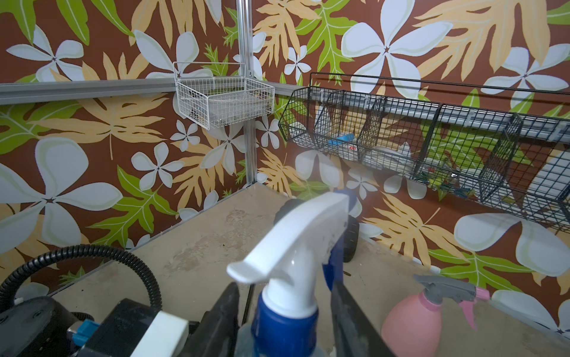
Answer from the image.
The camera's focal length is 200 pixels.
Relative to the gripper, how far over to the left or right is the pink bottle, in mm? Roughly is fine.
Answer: Right 222 mm.
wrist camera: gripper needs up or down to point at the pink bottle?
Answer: Down.
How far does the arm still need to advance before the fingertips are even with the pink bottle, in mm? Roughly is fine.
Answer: 141 mm.
